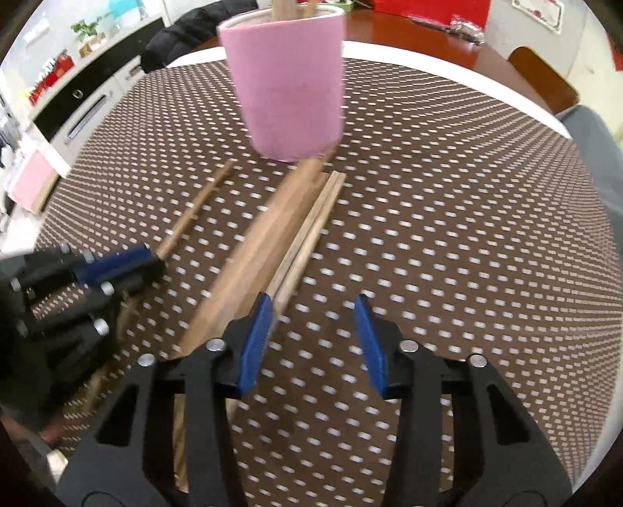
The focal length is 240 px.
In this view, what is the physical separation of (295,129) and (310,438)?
0.618 feet

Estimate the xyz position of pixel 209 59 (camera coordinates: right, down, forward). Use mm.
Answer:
(-183, -318, 304)

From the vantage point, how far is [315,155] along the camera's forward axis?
174 mm

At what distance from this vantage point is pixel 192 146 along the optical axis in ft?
0.631

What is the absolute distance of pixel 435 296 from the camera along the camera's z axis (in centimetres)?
12.5

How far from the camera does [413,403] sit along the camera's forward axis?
0.050 metres

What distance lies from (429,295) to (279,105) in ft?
0.478

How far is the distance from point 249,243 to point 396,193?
0.344ft

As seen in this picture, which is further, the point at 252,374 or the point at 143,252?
the point at 143,252

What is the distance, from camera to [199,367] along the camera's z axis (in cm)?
6.3

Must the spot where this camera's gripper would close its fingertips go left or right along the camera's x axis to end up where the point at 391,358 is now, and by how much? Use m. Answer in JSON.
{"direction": "right", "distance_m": 0.026}

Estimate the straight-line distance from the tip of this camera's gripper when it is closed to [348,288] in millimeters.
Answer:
21

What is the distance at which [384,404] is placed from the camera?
0.333 ft

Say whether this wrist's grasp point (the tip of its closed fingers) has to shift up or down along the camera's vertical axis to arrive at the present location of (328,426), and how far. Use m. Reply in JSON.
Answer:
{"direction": "down", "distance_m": 0.061}

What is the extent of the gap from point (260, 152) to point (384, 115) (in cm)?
12.0

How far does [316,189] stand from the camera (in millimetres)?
158

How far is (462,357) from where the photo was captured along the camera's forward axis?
0.108 m

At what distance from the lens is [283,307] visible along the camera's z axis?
0.420ft

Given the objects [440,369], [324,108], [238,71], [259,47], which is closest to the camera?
[440,369]

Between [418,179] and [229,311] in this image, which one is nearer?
[229,311]

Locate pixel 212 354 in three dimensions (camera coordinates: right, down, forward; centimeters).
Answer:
(-3.4, 3.9, 6.9)

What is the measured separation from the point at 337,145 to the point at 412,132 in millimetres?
72

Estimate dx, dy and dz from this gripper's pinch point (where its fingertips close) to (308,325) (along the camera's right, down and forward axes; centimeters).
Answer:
(-0.4, 0.9, -0.5)

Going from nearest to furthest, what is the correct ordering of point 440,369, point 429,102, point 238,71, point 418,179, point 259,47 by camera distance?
point 440,369 → point 259,47 → point 238,71 → point 418,179 → point 429,102

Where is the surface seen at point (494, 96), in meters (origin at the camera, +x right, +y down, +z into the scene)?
(0.271, -0.214, 0.232)

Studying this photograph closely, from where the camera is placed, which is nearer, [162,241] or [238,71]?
[238,71]

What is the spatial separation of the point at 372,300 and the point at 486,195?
130mm
